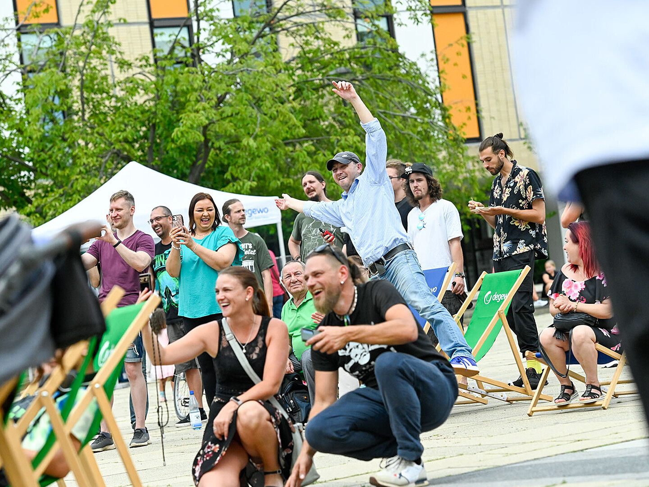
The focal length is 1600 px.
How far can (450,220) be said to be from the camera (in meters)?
14.1

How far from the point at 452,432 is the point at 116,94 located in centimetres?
2579

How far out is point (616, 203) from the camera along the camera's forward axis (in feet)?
7.88

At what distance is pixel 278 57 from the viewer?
30531mm

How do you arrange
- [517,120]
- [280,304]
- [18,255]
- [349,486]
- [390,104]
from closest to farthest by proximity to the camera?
[18,255], [349,486], [280,304], [390,104], [517,120]

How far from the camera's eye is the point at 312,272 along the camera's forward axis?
8187 mm

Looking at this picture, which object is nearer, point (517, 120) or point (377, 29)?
point (377, 29)

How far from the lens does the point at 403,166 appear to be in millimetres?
15148

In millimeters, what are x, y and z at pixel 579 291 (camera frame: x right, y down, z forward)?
(1848, 348, 11625)

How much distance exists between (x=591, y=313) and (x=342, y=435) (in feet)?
12.9

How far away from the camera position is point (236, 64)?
98.2ft

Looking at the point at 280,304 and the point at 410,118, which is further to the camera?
the point at 410,118

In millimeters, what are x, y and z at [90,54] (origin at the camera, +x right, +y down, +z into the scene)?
(-4285, -3459, 29406)

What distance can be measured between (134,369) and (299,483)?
575 centimetres

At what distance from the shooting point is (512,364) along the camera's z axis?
19.3m

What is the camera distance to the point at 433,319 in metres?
11.5

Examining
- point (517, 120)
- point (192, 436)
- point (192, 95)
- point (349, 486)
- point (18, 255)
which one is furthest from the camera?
point (517, 120)

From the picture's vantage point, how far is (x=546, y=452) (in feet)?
27.7

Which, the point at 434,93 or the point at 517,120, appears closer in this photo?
the point at 434,93

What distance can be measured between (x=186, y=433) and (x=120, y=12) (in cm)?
2677

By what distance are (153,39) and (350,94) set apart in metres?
29.9

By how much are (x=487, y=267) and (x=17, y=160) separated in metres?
28.0

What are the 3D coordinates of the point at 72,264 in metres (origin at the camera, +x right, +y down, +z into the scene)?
(-0.69, 0.06, 4.39)
